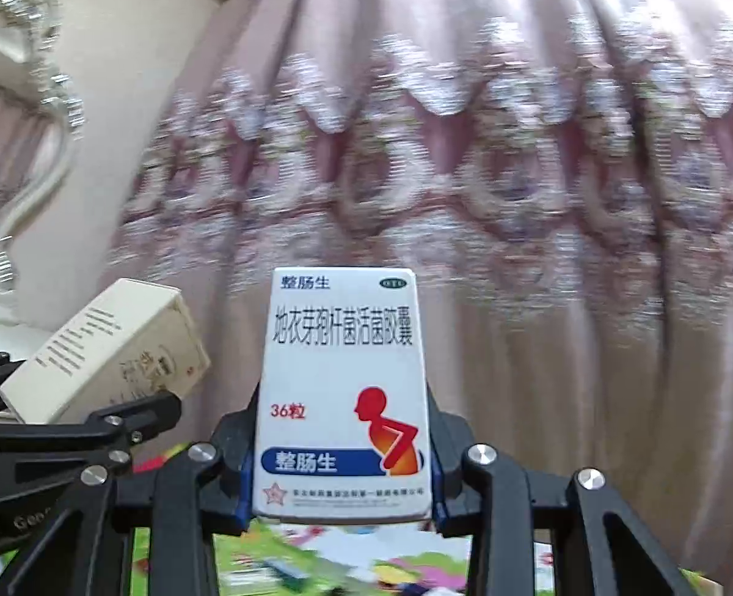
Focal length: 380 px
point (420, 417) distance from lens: 8.5 centimeters.
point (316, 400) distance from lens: 8.5 centimeters.
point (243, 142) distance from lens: 90.8 centimeters.
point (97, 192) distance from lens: 87.9 centimeters.
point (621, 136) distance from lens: 49.7 centimeters.
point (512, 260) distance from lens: 59.5 centimeters.
